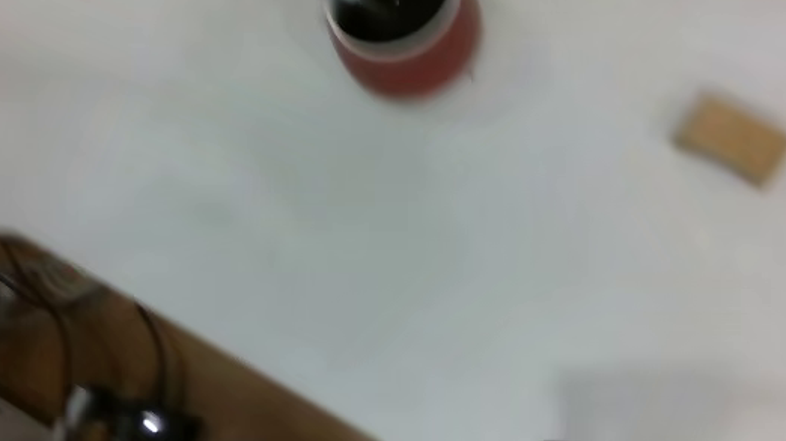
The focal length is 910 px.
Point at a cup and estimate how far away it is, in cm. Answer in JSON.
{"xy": [408, 45], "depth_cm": 54.0}
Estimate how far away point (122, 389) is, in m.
1.519
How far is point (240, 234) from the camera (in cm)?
64.8
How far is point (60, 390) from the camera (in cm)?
154.5
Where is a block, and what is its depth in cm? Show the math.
Pixel: (720, 128)
Edge pixels: (722, 163), (747, 113)
Apparent span = sqrt((747 - 722)**2 + (163 - 113)**2) = 56 px
True span ~ 3.5 cm
Distance from the camera = focal length * true span / apparent span = 910 * 3.5 / 56 = 56.9 cm
